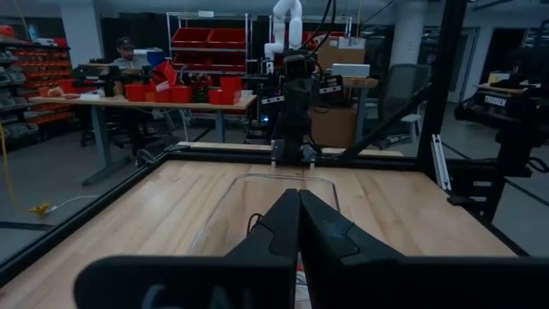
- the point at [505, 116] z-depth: 73.3 centimeters.
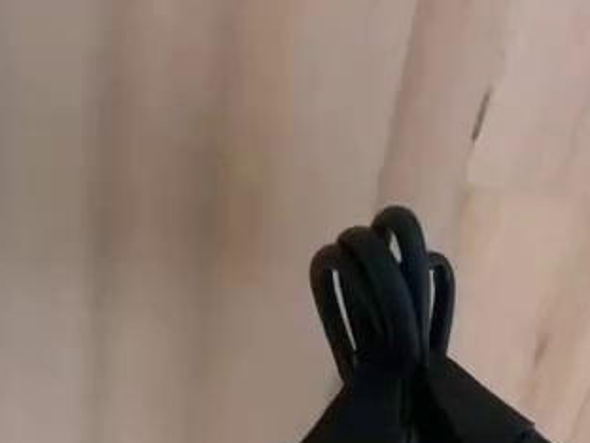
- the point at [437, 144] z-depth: 13.1 centimeters.
